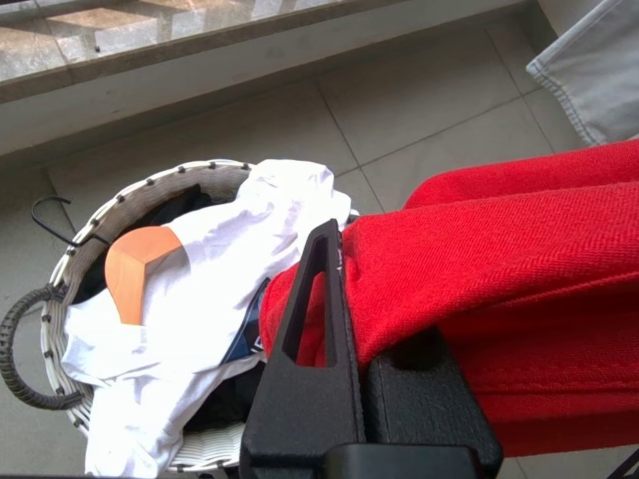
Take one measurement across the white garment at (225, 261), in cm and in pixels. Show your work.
Real size ≈ 38.5 cm
Opposite edges: (90, 410), (315, 163)
Size in pixels = √((315 − 90)² + (410 − 163)²) = 334 px
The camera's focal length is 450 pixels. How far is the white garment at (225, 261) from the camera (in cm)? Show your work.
Distance from the camera = focal length × real size / size in pixels = 450 × 38.5 / 334 = 51.9 cm
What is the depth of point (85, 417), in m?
0.465
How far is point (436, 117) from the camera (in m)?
1.140
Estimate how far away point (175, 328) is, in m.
0.499
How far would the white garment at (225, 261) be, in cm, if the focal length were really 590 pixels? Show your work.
Distance from the camera = focal length × real size / size in pixels = 590 × 38.5 / 334 = 68.0 cm
